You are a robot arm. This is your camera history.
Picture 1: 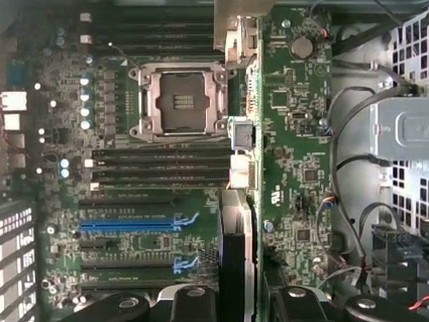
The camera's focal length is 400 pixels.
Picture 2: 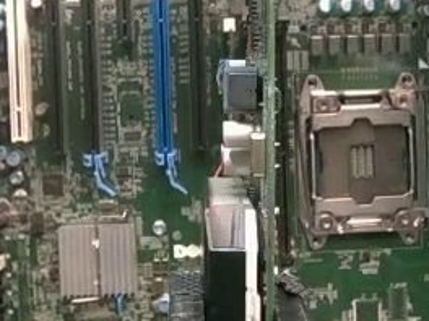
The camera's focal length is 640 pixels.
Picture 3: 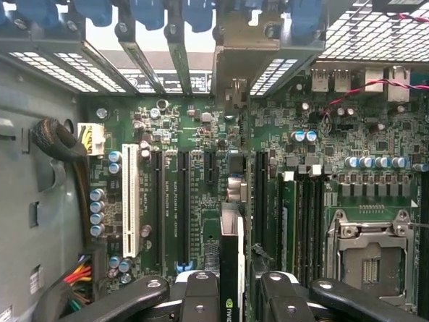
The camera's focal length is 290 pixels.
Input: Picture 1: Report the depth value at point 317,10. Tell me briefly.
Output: Depth: 0.372 m.
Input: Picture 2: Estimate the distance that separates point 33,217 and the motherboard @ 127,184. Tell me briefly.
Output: My estimate is 0.059 m.
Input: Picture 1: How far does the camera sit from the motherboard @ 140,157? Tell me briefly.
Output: The depth is 0.381 m.
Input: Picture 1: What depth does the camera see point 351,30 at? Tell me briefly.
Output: The camera is 0.389 m from point 351,30.
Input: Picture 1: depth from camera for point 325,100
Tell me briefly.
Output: 0.376 m from the camera.
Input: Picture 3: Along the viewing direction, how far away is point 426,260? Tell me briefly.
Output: It's 0.237 m away.
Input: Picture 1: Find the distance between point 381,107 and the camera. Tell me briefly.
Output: It's roughly 0.301 m from the lens.
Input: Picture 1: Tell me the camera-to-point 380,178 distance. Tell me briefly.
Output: It's about 0.401 m away.
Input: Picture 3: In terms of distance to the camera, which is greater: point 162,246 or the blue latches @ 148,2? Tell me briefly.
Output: Point 162,246, it's more distant.
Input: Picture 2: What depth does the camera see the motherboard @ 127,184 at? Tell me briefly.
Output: It's roughly 0.380 m from the lens.
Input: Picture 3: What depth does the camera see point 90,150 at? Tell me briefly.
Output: 0.203 m.
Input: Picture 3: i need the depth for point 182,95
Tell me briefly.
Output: Close to 0.225 m.
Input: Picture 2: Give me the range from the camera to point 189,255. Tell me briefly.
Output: About 0.387 m from the camera.
